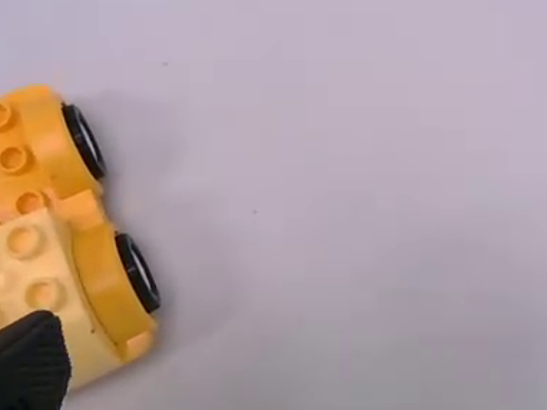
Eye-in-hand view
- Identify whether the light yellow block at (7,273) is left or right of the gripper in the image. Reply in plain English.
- The light yellow block at (7,273)? left.
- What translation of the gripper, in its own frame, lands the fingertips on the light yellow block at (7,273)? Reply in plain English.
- It's 86 mm left, 24 mm down and 46 mm forward.
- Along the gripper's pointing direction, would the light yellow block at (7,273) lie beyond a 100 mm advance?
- no
